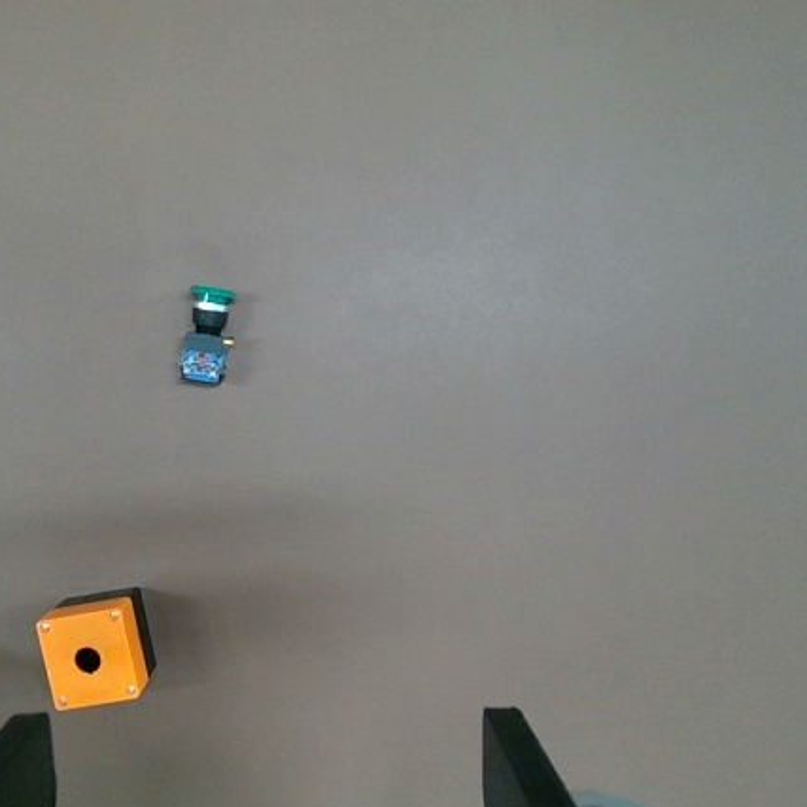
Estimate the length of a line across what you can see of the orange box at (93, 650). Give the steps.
Actual size ≈ 8.7 cm
Edges: (45, 661), (150, 638)
Apparent size = √((150 - 45)² + (661 - 638)²) = 107 px
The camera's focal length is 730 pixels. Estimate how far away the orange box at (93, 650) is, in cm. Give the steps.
Depth = focal length · actual size / apparent size = 730 · 8.7 / 107 = 59.4 cm
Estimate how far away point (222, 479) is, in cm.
64.1
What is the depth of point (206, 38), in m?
0.596
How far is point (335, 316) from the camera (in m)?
0.622
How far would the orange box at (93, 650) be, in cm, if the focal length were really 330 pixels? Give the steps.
Depth = focal length · actual size / apparent size = 330 · 8.7 / 107 = 26.8 cm
